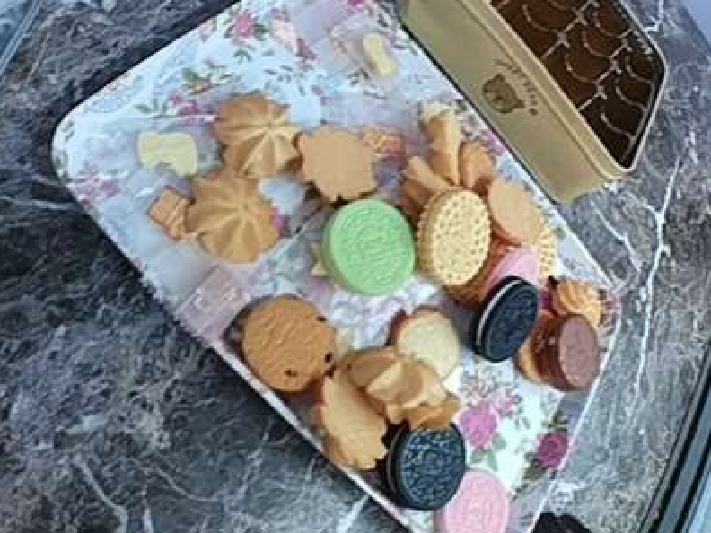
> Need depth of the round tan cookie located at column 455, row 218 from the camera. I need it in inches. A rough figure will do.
It's 11 in away.
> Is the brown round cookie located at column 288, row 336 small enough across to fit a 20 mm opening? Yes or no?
No.
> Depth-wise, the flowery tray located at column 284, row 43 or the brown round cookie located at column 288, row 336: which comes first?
The brown round cookie, by the look of it.
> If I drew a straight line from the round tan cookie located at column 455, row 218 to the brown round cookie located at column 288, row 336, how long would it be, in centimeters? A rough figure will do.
Roughly 10 cm.
